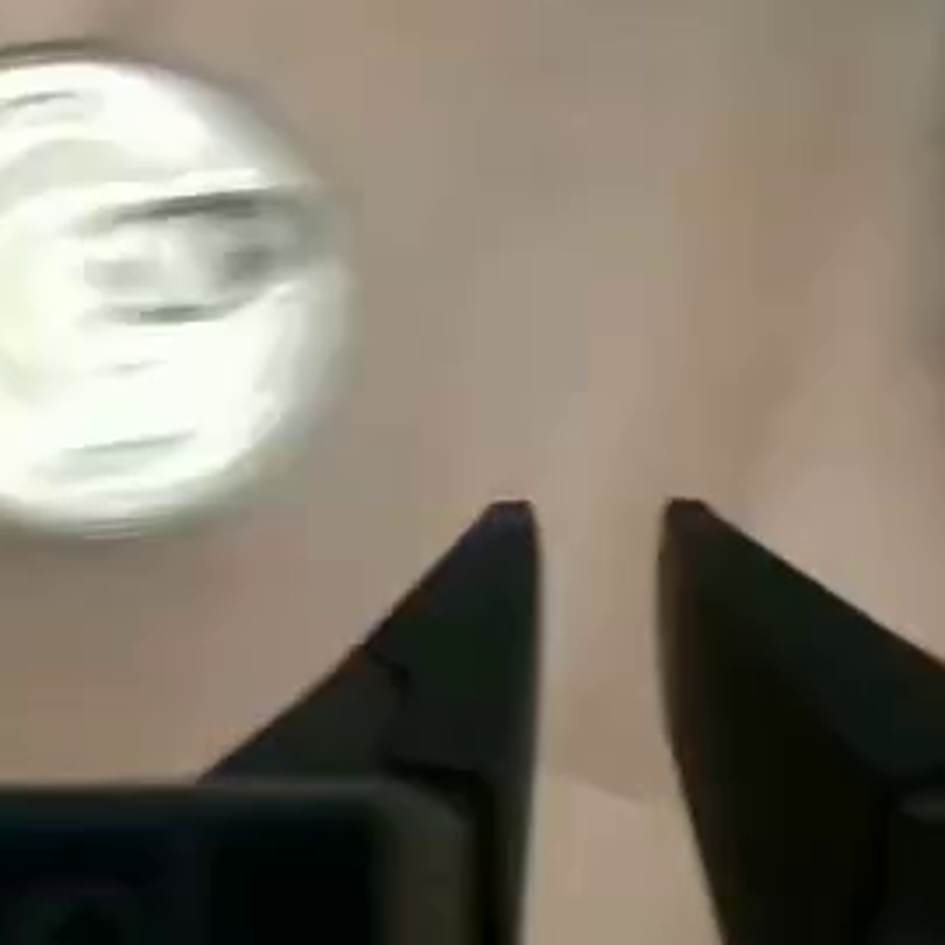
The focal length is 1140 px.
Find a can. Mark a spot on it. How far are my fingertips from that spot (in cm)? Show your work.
Where the fingertips would meet: at (593, 550), depth ≈ 10.9 cm
Can: at (75, 278), depth ≈ 21.6 cm
Ahead = object depth − fingertip depth = 21.6 − 10.9 = 10.7 cm
Right of the fingertips ≈ -8.8 cm
Down from the fingertips ≈ -3.3 cm
Distance = √(ahead² + right² + down²) = √(10.7² + (-8.8)² + (-3.3)²) = 14.2 cm
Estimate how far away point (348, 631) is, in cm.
23.8
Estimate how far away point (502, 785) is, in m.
0.062
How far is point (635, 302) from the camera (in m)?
0.286
